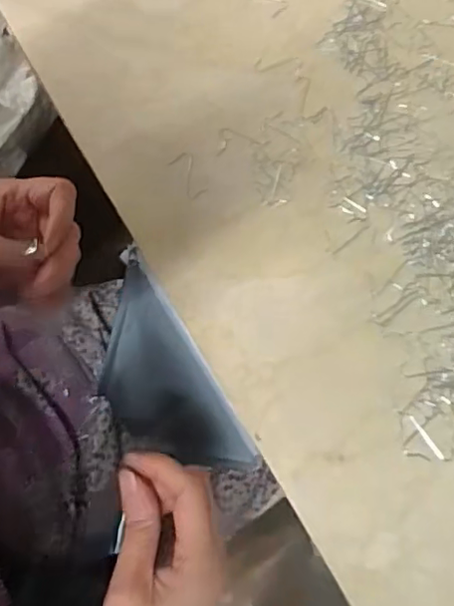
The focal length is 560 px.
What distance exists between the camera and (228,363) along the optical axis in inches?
14.49

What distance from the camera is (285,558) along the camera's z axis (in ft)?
3.023

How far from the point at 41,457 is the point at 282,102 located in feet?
1.093

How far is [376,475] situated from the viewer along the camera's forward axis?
36.9 centimetres

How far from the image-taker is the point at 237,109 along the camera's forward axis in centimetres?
38.7

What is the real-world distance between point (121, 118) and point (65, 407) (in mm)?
274

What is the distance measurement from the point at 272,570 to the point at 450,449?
2.027 ft

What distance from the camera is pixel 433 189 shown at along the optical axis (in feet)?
1.257

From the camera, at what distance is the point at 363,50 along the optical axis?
394 millimetres

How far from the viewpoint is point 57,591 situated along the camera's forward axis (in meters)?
0.444

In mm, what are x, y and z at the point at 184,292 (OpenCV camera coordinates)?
(-28, -11, 370)

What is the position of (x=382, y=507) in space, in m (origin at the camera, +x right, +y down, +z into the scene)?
(0.089, 0.110, 0.367)

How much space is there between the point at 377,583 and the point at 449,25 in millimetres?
373

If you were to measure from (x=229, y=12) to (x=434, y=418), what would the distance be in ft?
1.029

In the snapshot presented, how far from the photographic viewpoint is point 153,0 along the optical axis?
39.6 centimetres

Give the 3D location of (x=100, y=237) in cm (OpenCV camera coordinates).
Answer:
(-22.9, -12.5, 99.2)

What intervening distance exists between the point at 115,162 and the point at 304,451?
221 mm

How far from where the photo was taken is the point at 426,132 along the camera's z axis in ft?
1.279
